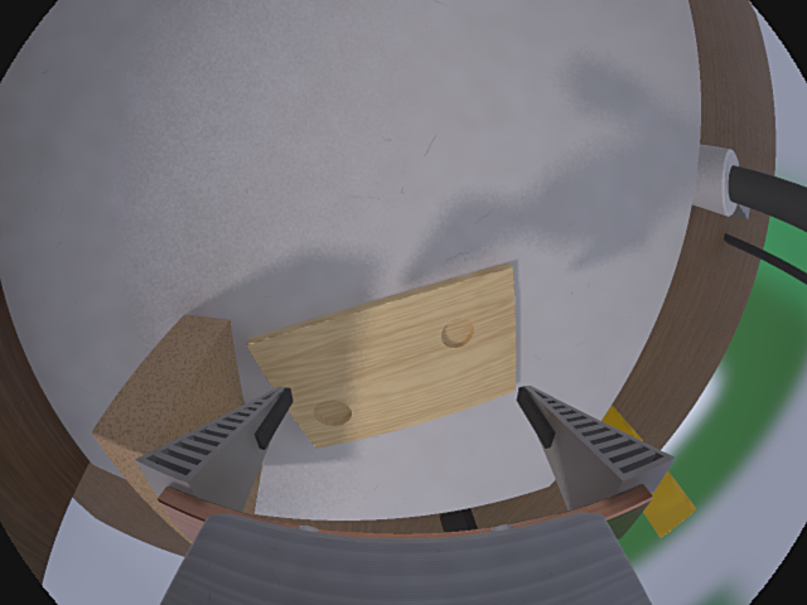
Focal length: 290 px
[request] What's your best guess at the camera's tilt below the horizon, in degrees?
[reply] 63
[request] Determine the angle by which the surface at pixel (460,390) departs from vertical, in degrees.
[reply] 90
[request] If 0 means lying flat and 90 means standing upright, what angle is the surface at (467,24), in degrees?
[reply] 0
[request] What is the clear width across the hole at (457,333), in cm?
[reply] 2.3
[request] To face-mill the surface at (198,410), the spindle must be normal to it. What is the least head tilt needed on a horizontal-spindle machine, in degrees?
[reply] 0
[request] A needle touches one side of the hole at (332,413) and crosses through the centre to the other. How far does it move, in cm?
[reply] 2.9
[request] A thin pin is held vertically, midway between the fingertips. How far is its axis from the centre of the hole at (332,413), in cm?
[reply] 8.9
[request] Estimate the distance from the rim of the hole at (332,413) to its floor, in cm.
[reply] 0.7
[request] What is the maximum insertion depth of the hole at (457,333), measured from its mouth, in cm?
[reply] 0.5
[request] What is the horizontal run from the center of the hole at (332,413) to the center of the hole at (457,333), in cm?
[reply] 10.9
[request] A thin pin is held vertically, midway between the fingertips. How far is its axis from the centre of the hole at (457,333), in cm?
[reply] 4.9
